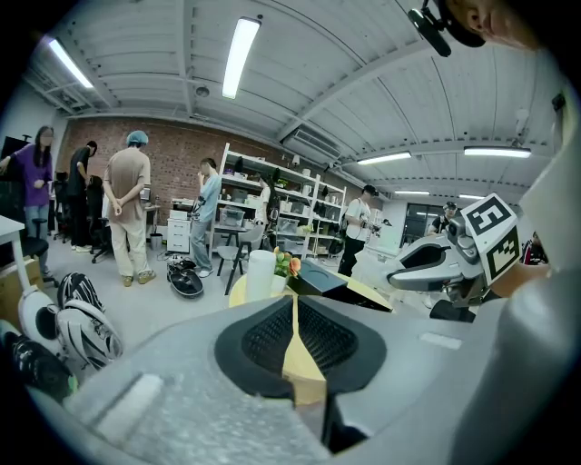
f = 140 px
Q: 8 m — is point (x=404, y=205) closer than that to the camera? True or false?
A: true
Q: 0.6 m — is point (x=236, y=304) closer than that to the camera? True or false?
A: true
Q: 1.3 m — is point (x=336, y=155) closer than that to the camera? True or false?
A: false
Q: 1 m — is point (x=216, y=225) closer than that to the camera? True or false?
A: false
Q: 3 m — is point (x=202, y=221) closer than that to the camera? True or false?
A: true
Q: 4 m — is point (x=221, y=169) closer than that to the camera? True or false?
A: true
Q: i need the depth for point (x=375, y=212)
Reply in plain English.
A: Point (x=375, y=212) sits 4.96 m from the camera.
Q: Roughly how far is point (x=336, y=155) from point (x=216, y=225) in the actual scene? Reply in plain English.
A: The Euclidean distance from point (x=336, y=155) to point (x=216, y=225) measures 3.07 m.
